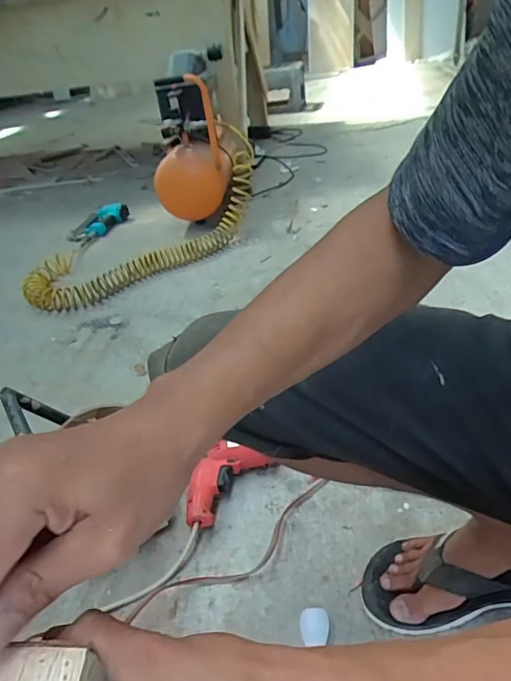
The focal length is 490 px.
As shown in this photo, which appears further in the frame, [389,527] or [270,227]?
[270,227]

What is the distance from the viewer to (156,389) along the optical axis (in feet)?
0.925

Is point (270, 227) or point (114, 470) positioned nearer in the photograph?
point (114, 470)

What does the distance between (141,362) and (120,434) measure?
0.874 meters

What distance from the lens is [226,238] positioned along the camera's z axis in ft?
5.077

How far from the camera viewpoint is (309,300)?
0.303 m

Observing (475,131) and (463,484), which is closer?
(475,131)

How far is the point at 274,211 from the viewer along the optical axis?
67.93 inches

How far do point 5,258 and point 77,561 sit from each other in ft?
5.510

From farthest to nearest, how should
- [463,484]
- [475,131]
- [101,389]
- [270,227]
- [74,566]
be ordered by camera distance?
[270,227] > [101,389] > [463,484] > [475,131] > [74,566]

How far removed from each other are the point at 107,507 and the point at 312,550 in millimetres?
530

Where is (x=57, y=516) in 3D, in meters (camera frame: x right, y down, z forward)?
(-0.089, 0.079, 0.220)

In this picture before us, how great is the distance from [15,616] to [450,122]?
0.319 metres

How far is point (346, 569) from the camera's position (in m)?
0.658

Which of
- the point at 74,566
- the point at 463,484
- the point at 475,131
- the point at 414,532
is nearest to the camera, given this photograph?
the point at 74,566

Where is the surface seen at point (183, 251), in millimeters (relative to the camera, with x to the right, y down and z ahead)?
(-218, -270, 1477)

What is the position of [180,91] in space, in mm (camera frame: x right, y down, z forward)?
(-215, -721, 1415)

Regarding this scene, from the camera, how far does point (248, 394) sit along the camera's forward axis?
0.282 m

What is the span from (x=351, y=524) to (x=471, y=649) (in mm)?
492

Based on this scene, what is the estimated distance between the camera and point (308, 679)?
0.222 metres

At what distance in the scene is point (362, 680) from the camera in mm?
222

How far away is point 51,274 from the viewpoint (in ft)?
4.673

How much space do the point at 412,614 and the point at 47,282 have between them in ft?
3.947
